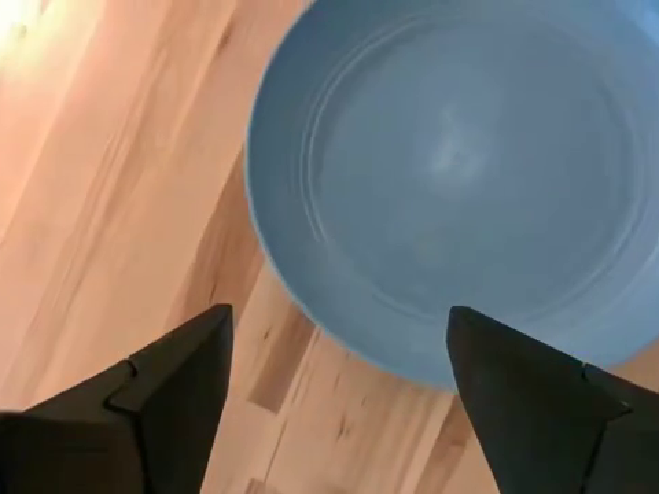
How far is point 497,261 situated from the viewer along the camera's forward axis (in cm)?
25.5

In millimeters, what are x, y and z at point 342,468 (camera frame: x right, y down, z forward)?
(7, 127, 254)

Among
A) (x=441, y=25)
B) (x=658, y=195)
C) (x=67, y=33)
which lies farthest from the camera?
(x=67, y=33)

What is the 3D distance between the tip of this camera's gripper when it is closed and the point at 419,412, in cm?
16.6

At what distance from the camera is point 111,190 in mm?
287

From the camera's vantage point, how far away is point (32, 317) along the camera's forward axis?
0.284m

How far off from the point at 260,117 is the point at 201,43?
0.276 feet

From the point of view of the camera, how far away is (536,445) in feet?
0.245

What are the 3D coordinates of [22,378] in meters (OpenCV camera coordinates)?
(-0.203, 0.087, 0.281)

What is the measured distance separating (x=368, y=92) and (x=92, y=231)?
0.199 m

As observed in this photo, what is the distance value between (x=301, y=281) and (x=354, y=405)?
0.257ft

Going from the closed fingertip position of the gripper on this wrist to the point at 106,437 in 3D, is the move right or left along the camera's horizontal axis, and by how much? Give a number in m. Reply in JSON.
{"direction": "left", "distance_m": 0.030}

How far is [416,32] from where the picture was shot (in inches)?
10.79

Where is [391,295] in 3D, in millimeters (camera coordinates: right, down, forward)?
(36, 28, 260)

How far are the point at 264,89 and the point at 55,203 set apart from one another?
16.3 cm

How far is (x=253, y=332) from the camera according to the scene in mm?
267

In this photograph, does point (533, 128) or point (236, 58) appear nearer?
point (533, 128)

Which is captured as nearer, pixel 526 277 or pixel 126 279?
pixel 526 277

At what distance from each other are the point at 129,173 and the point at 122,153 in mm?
15

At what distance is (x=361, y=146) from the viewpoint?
0.271 metres

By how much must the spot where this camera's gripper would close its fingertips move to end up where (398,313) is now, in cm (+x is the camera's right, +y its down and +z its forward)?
(3.5, 1.8, 14.9)

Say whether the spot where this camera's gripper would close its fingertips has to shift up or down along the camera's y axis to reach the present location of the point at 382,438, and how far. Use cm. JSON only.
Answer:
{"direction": "down", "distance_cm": 8.9}

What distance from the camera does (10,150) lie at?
298 mm

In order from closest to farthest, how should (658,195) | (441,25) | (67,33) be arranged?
(658,195) < (441,25) < (67,33)

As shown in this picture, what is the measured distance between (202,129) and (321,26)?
0.319 ft

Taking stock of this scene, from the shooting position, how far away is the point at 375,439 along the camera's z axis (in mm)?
253

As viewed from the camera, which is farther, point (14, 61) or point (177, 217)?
point (14, 61)
